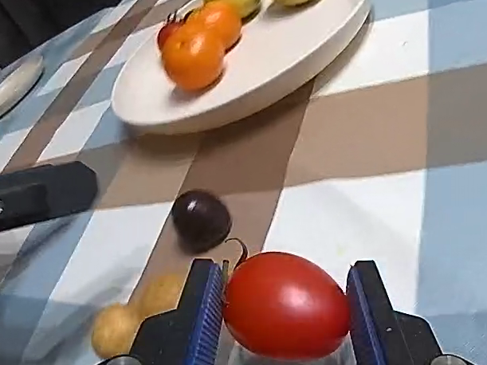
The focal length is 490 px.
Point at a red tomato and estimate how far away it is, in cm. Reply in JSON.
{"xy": [284, 309], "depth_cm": 11.5}
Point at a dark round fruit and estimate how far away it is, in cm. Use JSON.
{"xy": [200, 216], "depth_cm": 20.8}
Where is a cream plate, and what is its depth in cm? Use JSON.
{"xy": [22, 79], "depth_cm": 95.2}
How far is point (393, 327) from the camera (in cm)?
9.3
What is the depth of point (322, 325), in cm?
11.5
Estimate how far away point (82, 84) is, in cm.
47.5
